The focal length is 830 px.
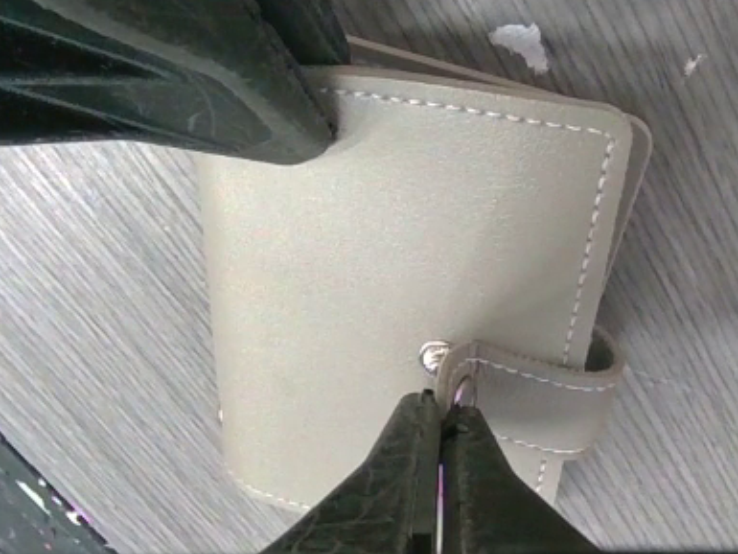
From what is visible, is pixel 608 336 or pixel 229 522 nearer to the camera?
pixel 608 336

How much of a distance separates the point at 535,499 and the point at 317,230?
6.8 cm

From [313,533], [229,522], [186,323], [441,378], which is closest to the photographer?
[313,533]

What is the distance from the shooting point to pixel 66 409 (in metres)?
0.233

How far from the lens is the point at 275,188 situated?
0.145 meters

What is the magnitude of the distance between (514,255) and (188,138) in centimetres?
5.4

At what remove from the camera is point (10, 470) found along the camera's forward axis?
0.259 meters

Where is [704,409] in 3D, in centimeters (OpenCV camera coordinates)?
(6.8, 2.7, 16.0)

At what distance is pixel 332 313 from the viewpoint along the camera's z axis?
6.05 inches

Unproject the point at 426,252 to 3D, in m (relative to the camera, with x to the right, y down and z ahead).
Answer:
(0.010, -0.004, 0.141)

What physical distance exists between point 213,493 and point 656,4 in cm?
17.0

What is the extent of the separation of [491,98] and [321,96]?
2.7cm

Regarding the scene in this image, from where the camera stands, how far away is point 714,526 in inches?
6.88

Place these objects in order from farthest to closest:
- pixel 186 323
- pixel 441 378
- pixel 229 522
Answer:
pixel 229 522, pixel 186 323, pixel 441 378

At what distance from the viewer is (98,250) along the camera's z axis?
0.196 meters

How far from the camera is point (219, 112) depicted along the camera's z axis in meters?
0.118

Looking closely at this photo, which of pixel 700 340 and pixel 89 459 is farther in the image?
pixel 89 459

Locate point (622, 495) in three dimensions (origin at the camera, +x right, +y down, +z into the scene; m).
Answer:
(0.057, 0.049, 0.180)

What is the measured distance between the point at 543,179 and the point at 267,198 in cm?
4.8

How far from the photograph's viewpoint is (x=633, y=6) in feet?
0.414

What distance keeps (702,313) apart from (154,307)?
0.403ft

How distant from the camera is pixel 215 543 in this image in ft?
0.800

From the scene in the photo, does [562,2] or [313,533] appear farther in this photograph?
[562,2]
